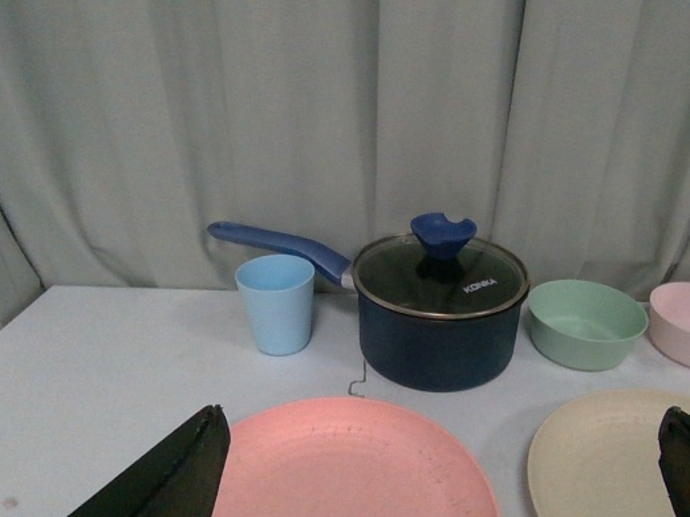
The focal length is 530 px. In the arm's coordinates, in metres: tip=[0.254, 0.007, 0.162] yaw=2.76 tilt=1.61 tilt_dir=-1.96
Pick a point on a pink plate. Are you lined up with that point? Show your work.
Pink plate: at (346, 505)
Where the gripper would land if lowered straight down: below the image
Error right in the image ≈ -0.026 m
Error up in the image ≈ 0.191 m
Image right, in the arm's axes = (cos(yaw), sin(yaw)) = (cos(2.76), sin(2.76)) = (-0.928, 0.372)
Image up, in the arm's axes = (-sin(yaw), cos(yaw)) = (-0.372, -0.928)
Move = error right × image right + error up × image up = -0.026 × (-0.928, 0.372) + 0.191 × (-0.372, -0.928) = (-0.047, -0.187) m
Goal = tip + move = (0.254, 0.007) + (-0.047, -0.187) = (0.207, -0.180) m
Length of the move = √((-0.047)² + (-0.187)²) = 0.193 m
Lined up (within 0.02 m)? 0.193 ≥ 0.02, so no
